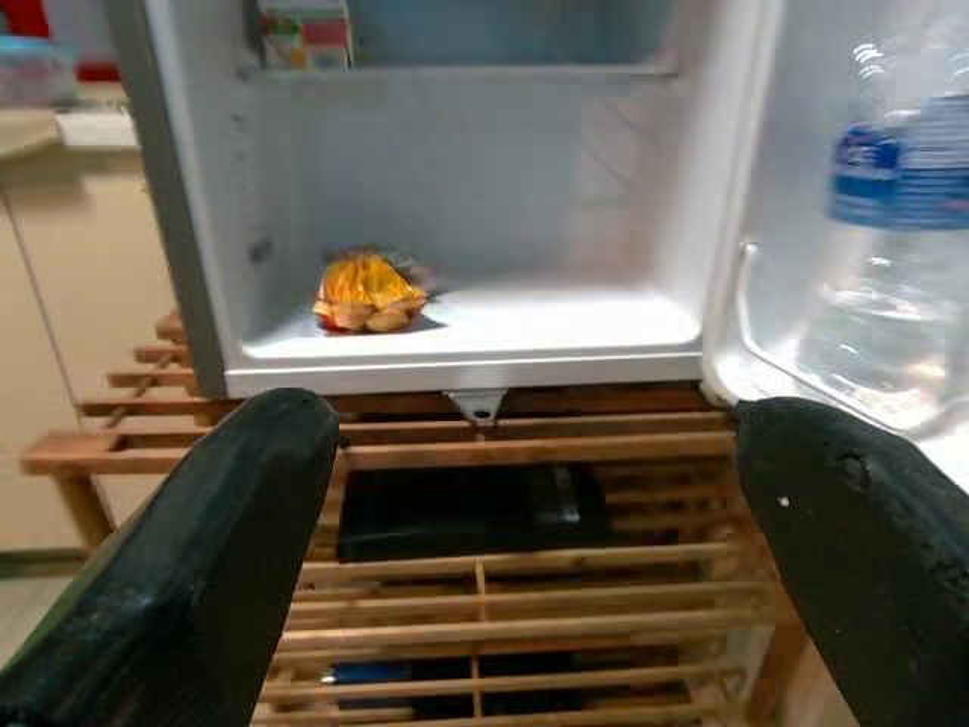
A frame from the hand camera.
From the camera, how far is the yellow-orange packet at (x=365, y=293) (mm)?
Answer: 458mm
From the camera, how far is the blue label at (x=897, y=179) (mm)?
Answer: 253mm
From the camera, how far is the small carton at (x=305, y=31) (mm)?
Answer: 458mm
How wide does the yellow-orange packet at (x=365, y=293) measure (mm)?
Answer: 82mm
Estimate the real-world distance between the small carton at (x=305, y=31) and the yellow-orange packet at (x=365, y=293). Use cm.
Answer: 20.3cm
